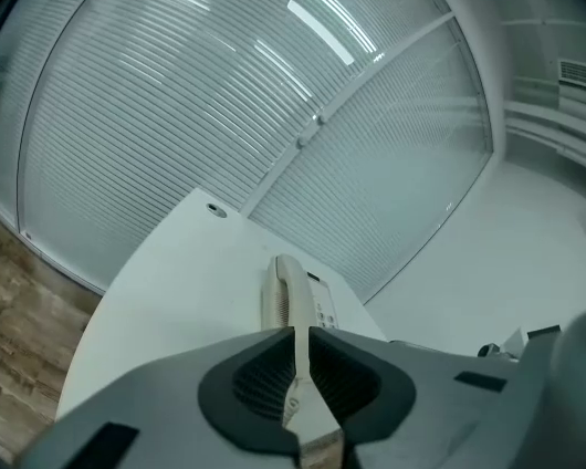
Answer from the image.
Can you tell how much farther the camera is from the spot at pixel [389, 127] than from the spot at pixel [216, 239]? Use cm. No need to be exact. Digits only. 21
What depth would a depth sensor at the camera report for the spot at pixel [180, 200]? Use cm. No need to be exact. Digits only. 52
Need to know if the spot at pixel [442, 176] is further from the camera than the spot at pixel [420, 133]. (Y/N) Y.
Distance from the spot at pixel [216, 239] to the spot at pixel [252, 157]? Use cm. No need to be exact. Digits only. 31
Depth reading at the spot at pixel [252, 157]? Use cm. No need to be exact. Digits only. 53
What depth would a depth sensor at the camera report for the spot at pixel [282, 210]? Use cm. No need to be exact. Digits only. 65
